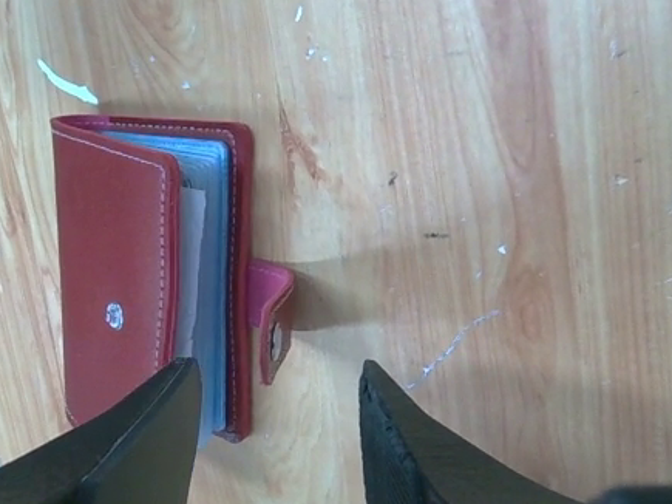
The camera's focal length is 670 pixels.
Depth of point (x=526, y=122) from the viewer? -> 156 mm
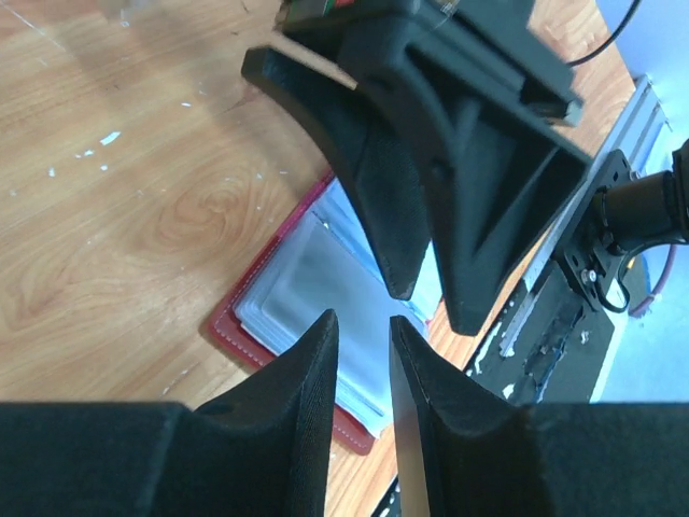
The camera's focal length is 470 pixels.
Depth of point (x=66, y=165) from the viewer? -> 182 mm
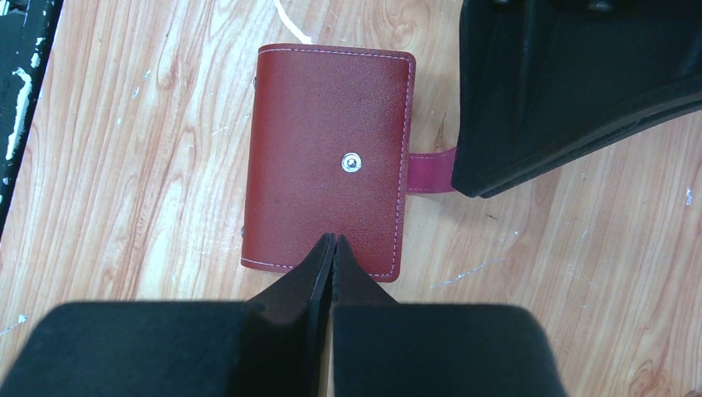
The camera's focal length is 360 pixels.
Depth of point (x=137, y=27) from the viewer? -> 177 mm
